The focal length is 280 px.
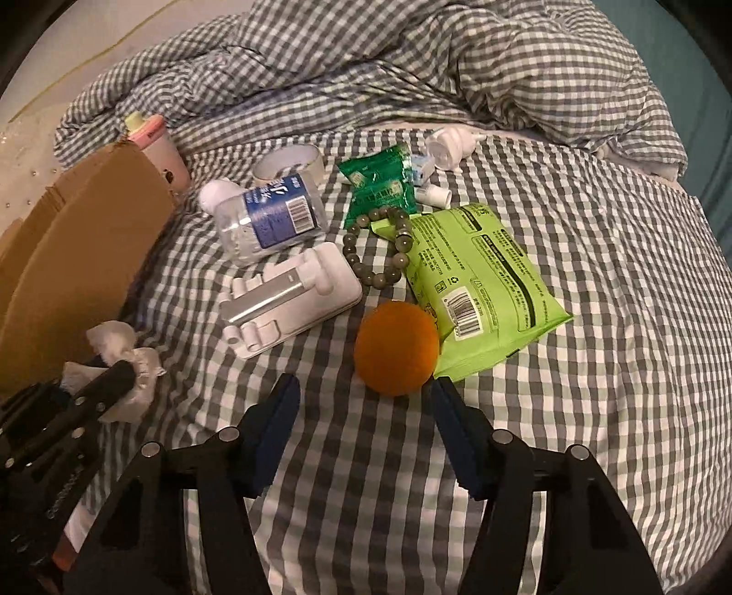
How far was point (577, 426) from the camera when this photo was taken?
0.14 metres

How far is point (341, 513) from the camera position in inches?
5.06

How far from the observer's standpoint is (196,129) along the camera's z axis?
0.34m

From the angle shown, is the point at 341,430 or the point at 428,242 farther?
the point at 428,242

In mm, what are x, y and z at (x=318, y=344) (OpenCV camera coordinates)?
(-33, 26, 192)

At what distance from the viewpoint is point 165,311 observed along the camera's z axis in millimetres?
222

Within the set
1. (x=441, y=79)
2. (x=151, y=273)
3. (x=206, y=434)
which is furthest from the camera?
(x=441, y=79)

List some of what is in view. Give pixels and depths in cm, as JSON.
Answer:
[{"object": "bed", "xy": [595, 275], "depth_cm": 18.8}]

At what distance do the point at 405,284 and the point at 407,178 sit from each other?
0.10 metres

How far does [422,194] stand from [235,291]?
0.19 metres

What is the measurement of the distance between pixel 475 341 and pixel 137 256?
296mm

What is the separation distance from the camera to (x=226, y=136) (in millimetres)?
353

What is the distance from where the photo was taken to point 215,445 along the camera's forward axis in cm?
6.5

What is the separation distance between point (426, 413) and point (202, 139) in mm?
499

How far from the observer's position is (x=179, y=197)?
0.35m

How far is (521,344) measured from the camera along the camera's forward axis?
157mm

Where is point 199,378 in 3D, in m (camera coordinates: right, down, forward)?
(-0.128, 0.055, 0.184)

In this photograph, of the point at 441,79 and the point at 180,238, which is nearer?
the point at 180,238
